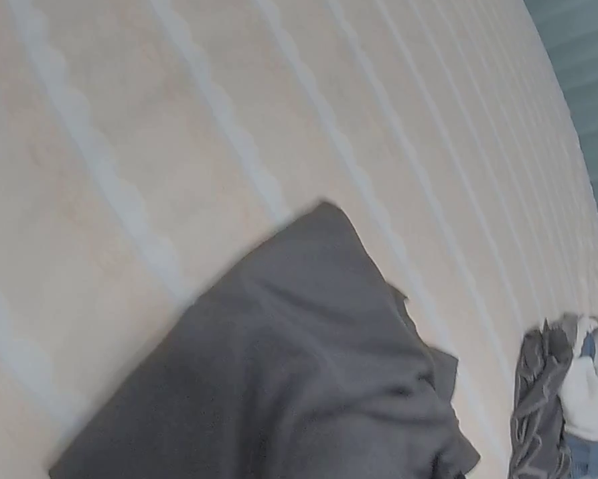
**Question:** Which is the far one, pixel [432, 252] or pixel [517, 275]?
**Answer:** Pixel [517, 275].

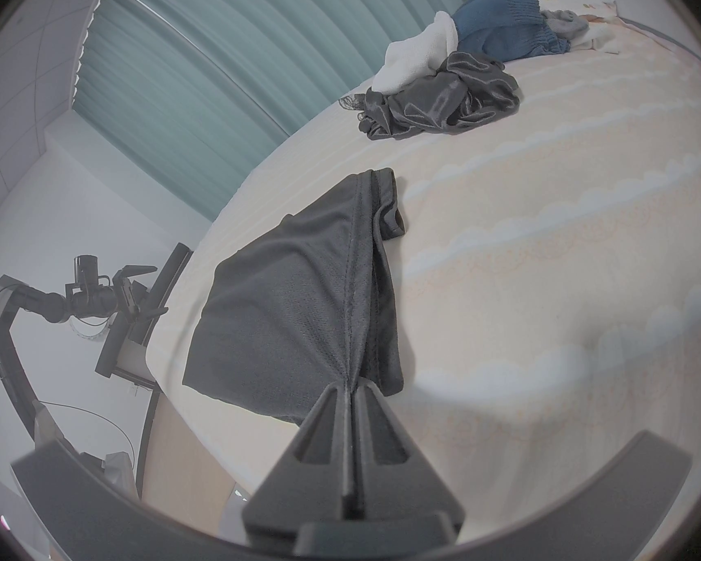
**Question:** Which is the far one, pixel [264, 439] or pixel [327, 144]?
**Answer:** Pixel [327, 144].

